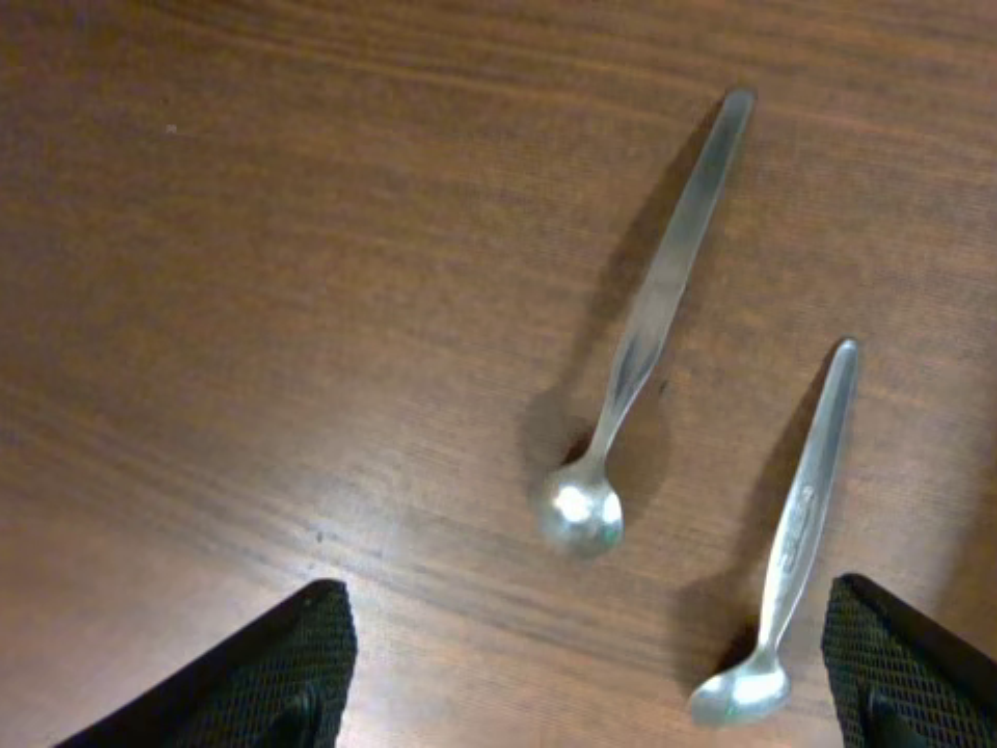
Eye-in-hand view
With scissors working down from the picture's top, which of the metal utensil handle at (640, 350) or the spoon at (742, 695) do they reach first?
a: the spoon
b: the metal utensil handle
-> b
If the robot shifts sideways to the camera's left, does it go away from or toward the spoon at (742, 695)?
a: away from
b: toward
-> a
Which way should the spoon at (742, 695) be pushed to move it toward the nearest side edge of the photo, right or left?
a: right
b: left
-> a
